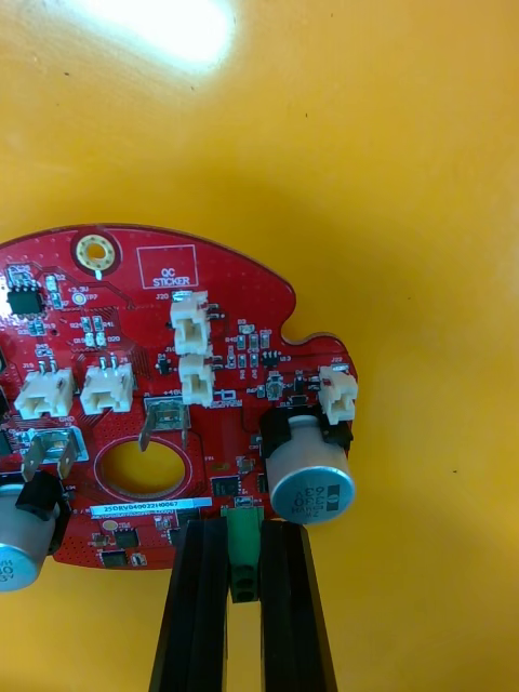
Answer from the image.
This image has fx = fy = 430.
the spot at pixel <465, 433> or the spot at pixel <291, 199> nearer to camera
The spot at pixel <291, 199>
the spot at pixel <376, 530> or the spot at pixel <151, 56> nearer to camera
The spot at pixel <151, 56>
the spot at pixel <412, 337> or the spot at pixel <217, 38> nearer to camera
The spot at pixel <217, 38>
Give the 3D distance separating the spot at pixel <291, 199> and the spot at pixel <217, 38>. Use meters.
0.029 m
